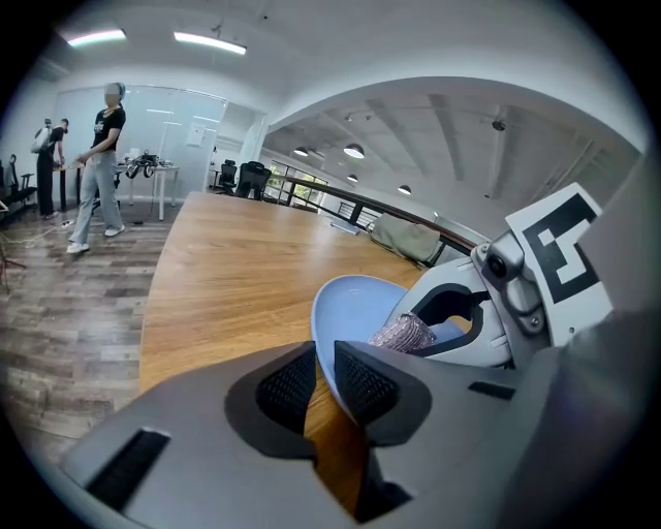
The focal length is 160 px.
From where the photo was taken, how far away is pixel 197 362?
85 millimetres

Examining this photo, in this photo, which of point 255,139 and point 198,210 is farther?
point 255,139

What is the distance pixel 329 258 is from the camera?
359 mm

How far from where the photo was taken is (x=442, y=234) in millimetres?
718

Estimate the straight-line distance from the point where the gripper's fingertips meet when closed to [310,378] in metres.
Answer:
0.037

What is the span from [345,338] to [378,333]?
1.62 inches

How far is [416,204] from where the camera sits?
15.692 feet

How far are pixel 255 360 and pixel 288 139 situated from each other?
6.614m

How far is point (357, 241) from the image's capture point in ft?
2.114

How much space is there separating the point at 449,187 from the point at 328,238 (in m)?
5.714

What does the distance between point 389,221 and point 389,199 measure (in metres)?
5.474

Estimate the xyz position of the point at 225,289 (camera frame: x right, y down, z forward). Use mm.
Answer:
(-119, 29, 161)

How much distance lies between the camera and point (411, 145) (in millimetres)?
3335

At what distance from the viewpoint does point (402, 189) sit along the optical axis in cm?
485.2

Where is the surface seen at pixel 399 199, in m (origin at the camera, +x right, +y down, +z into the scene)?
(2.621, -2.377, 5.124)

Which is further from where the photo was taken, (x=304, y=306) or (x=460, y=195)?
(x=460, y=195)

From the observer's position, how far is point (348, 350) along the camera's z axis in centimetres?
9.3

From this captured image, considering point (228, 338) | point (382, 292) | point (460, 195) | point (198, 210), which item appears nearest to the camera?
point (228, 338)

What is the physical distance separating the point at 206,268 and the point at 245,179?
2.501 m

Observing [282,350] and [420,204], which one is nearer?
[282,350]

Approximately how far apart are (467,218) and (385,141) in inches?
136.71

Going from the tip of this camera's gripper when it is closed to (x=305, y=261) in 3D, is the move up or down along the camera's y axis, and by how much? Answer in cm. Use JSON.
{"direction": "up", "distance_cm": 5.9}

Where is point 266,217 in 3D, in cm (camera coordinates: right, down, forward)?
(-20.4, -16.0, 49.2)

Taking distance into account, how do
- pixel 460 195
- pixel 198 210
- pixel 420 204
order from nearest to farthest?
pixel 198 210, pixel 460 195, pixel 420 204

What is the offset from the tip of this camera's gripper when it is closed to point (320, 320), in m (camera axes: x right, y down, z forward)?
(-0.015, 0.004, 0.043)

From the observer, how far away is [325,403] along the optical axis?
0.313 ft

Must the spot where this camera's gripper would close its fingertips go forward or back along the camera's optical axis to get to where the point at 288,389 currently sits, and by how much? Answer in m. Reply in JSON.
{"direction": "back", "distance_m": 0.037}
